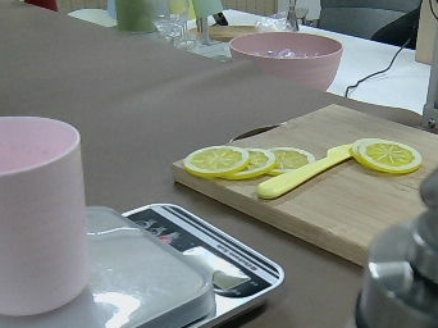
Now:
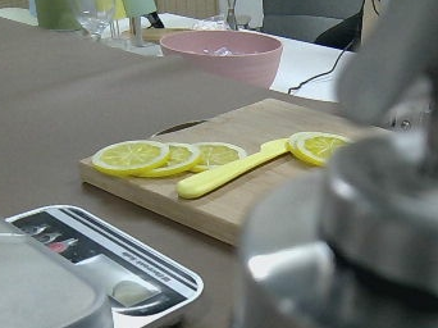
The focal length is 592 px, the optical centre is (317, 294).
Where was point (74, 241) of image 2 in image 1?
[177, 235]
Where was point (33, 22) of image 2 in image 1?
[112, 23]
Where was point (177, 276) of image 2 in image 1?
[262, 266]
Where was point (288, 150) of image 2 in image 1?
[351, 155]
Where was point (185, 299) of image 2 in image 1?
[270, 285]
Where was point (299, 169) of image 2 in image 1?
[360, 173]
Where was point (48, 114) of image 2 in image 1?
[137, 118]
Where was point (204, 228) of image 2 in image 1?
[279, 225]
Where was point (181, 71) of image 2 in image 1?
[251, 75]
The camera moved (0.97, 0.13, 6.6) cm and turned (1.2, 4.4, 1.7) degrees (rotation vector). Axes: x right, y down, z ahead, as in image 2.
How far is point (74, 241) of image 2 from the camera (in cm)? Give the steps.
In image 1: (177, 235)
Lens distortion: small
Corrected for the turn = (177, 235) rotated by (-1.2, -4.4, -1.7) degrees = (127, 251)
Parallax in x = 127 − 74 = 53 px
Pixels from centre = 127 − 317 = -190 px
Depth = (focal length × move right − pixels from centre × move ahead) / parallax = (592 × 0.97 − (-190) × 6.6) / 53 = (574.24 − (-1254)) / 53 = 1828.24 / 53 = 34.5 cm
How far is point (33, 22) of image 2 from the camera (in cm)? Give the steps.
In image 1: (112, 23)
Lens distortion: small
Corrected for the turn = (112, 23) rotated by (-1.2, -4.4, -1.7) degrees = (54, 37)
Parallax in x = 54 − 33 = 21 px
Pixels from centre = 54 − 317 = -263 px
Depth = (focal length × move right − pixels from centre × move ahead) / parallax = (592 × 0.97 − (-263) × 6.6) / 21 = (574.24 − (-1735.8)) / 21 = 2310.04 / 21 = 110.0 cm
